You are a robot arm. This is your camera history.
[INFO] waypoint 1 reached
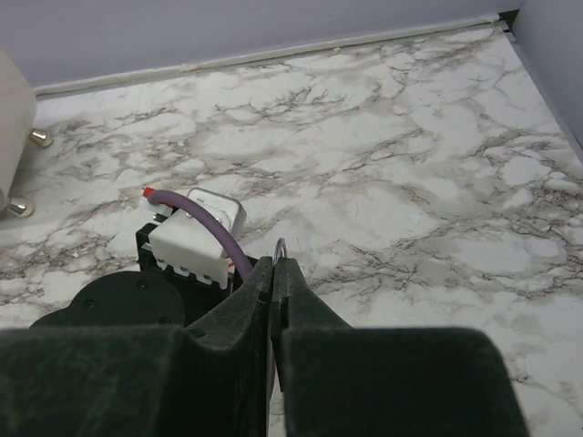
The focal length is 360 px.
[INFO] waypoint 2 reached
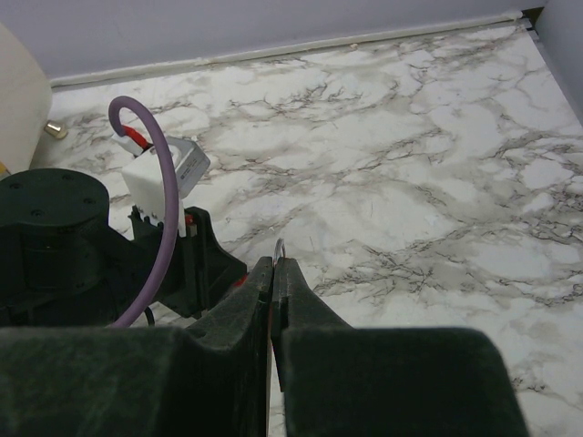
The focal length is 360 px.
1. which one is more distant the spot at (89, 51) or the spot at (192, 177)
The spot at (89, 51).
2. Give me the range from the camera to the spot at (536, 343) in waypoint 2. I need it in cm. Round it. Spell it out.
Thirty-four centimetres.
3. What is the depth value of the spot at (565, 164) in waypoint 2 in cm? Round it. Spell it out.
Forty-three centimetres.
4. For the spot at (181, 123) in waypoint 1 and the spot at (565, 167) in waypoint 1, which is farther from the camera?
The spot at (181, 123) in waypoint 1.
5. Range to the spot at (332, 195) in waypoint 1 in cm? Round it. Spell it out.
Forty-five centimetres.
